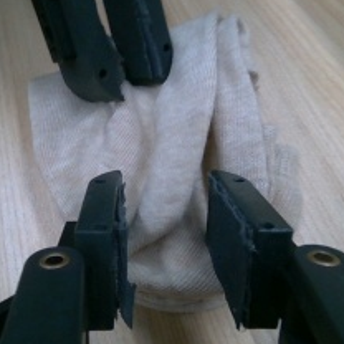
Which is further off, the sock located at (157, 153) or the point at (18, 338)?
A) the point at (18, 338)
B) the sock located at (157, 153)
B
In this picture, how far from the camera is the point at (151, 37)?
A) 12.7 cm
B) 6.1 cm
A
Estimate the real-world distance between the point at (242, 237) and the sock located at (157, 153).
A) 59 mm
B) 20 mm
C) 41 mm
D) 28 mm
C
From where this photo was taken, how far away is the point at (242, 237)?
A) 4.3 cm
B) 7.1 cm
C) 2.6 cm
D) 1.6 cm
B
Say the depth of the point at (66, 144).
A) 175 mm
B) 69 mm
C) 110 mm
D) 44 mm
C
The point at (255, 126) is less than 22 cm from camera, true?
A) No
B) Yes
B
